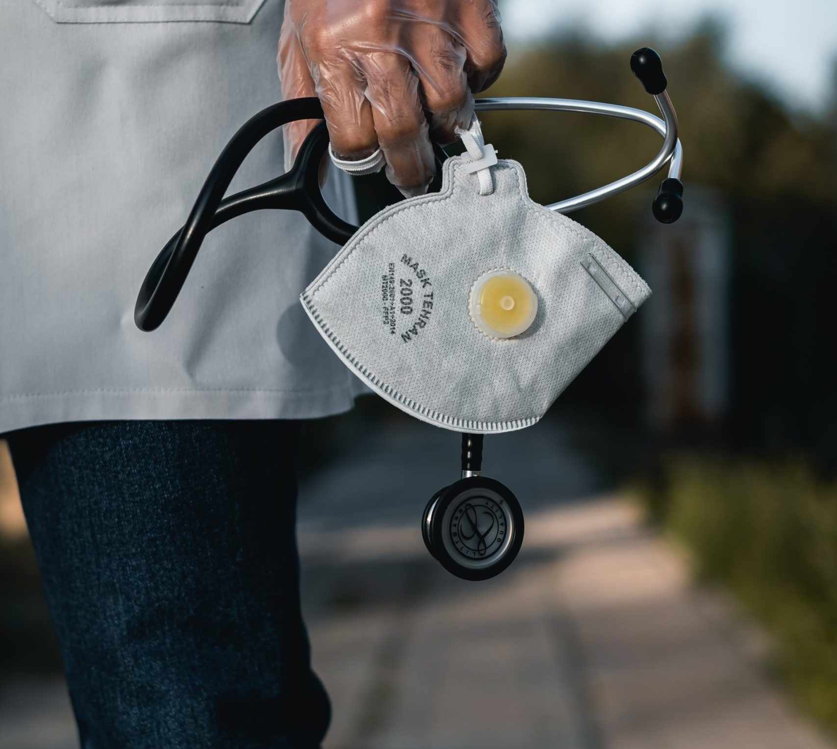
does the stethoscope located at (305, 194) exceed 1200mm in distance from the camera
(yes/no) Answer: no
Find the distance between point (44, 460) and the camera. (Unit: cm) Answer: 80.3cm
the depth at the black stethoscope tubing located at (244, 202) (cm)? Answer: 73.3cm
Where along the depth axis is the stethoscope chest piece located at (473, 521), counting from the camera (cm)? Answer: 74.9cm
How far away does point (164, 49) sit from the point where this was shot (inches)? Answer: 31.4in
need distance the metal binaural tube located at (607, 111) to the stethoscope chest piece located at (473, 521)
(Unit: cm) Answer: 20.4cm
